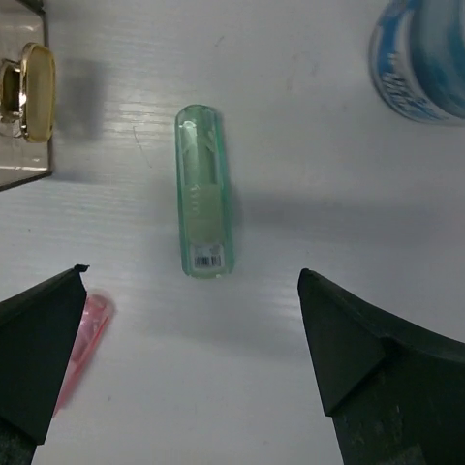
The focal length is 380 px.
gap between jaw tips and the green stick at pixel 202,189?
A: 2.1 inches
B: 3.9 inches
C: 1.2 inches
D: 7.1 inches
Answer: A: 2.1 inches
